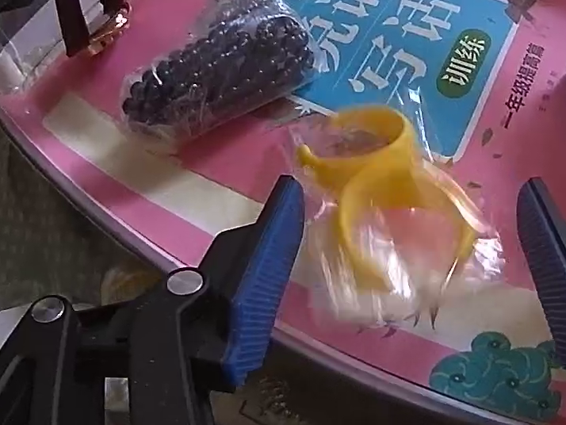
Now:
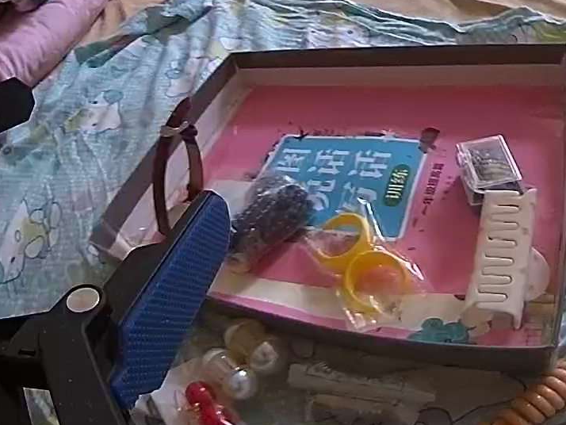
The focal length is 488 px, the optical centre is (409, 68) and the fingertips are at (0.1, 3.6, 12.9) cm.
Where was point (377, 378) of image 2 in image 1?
out of view
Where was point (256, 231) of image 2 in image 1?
[201, 90]
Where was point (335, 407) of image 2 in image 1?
out of view
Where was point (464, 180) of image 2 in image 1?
out of view
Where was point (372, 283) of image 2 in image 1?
[391, 232]
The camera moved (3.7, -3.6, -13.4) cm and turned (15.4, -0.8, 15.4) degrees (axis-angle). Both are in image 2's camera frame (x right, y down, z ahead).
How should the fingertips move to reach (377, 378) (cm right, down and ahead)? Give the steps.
Same point in image 1: out of view, so can't triangulate
Estimated depth ≈ 20.9 cm
Right of the camera ≈ -1.7 cm
Down from the camera ≈ 15.6 cm
From the fingertips = (right, down, depth) - fingertips = (-1.7, 15.6, 20.9) - (0.1, 3.6, 12.9) = (-1.8, 12.0, 8.0) cm
Between the fingers? no
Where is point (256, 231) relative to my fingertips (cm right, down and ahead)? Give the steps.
Same point in image 1: (201, 90)
Lens distortion: too large to triangulate
Estimated depth ≈ 27.2 cm
Right of the camera ≈ -9.3 cm
Down from the camera ≈ 9.9 cm
From the fingertips = (right, down, depth) - fingertips = (-9.3, 9.9, 27.2) - (0.1, 3.6, 12.9) = (-9.4, 6.3, 14.3) cm
Between the fingers? no
